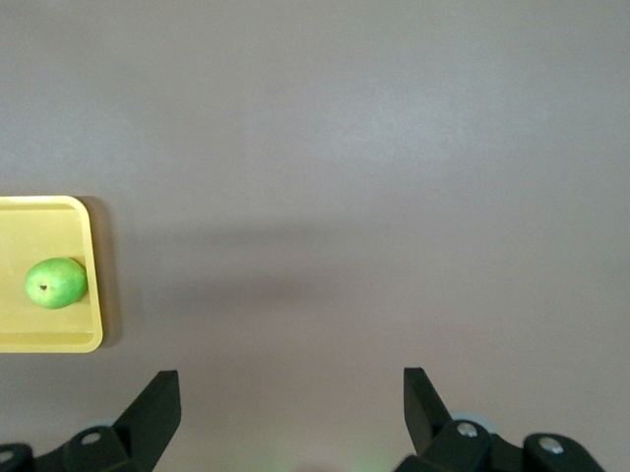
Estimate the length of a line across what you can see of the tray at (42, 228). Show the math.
Physical span ≈ 26.5 cm
Edge pixels: (51, 196), (51, 351)
Apparent span = 351 − 196 = 155 px
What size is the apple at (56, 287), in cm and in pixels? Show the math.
Physical span ≈ 7.9 cm
Edge pixels: (56, 258), (56, 308)
Apparent span = 308 − 258 = 50 px
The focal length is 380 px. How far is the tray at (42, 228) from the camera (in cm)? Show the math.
Distance from the camera = focal length × physical span / apparent span = 380 × 26.5 / 155 = 65.0 cm
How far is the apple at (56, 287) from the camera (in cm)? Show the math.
Distance from the camera = focal length × physical span / apparent span = 380 × 7.9 / 50 = 60.0 cm
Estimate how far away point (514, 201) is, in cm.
57.7
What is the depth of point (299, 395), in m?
0.653
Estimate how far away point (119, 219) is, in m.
0.622
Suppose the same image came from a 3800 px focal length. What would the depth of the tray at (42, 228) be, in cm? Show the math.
Distance from the camera = focal length × physical span / apparent span = 3800 × 26.5 / 155 = 649.7 cm
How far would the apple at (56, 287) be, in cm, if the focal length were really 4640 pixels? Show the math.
Distance from the camera = focal length × physical span / apparent span = 4640 × 7.9 / 50 = 733.1 cm
